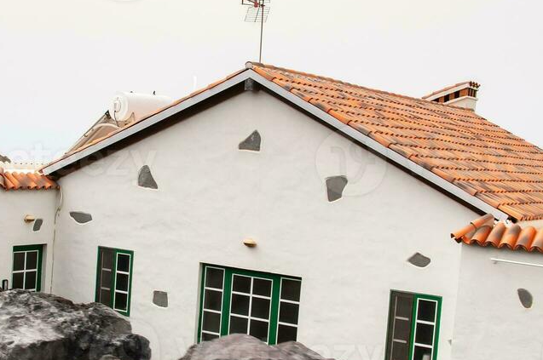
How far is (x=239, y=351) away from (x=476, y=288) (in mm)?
4395

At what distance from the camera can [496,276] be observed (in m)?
9.44

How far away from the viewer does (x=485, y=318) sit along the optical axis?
373 inches

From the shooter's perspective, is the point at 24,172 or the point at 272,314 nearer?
the point at 272,314

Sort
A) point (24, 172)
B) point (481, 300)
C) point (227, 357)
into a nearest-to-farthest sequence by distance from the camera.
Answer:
point (227, 357), point (481, 300), point (24, 172)

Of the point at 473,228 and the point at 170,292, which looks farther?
the point at 170,292

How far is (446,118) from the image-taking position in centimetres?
1564

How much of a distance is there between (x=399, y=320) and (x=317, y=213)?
178cm

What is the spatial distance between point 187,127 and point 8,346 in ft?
18.7

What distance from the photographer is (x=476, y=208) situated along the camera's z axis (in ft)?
33.8

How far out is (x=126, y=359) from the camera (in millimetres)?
8165

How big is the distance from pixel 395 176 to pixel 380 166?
26 centimetres

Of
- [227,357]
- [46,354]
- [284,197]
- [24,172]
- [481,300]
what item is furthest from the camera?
[24,172]

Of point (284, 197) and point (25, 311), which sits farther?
point (284, 197)

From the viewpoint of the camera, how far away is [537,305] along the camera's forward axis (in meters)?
9.27

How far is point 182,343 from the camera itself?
12133 mm

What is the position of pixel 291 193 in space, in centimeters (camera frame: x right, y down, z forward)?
(27, 19, 1150)

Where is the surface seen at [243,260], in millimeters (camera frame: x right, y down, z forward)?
(-415, 1154, 11824)

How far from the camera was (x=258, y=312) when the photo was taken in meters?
11.7

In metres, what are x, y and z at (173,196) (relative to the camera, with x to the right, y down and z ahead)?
(-1.49, 0.25, 12.38)

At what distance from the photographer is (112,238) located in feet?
42.3

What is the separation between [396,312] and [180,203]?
3.62 meters

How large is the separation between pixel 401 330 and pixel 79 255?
17.9 ft
